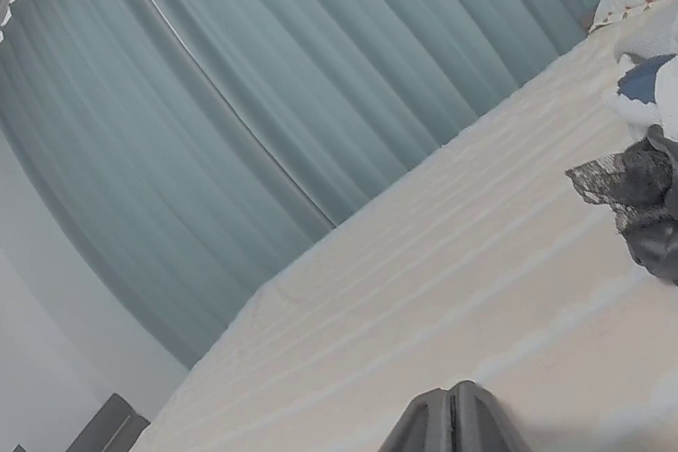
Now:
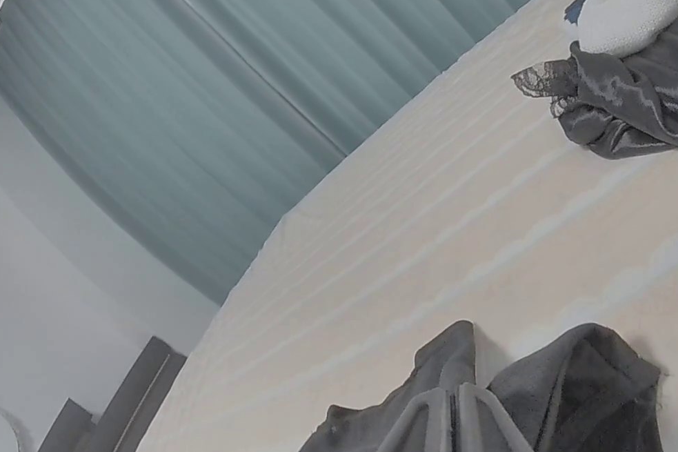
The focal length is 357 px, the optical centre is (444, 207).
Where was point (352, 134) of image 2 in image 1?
[342, 205]
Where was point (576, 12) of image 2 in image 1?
[643, 86]
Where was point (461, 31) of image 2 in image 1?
[463, 104]
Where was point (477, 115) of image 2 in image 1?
[489, 205]
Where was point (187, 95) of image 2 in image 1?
[175, 145]
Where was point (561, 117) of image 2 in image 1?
[628, 233]
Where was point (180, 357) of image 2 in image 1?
[141, 421]
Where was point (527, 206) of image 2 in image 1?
[585, 372]
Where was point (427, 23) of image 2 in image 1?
[429, 93]
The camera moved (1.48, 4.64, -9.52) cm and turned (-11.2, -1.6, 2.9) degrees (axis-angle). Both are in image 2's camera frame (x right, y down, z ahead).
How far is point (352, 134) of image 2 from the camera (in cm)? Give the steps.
In image 1: (342, 205)
Lens distortion: small
With the camera's turn undone = (342, 205) rotated by (11.2, 1.6, -2.9) degrees = (349, 140)
Parallax in y = 140 − 134 = 6 px, too small to triangulate
Estimated depth ≈ 156.9 cm
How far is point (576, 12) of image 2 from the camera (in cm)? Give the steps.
In image 1: (643, 86)
Lens distortion: too large to triangulate
Estimated depth ≈ 29.9 cm
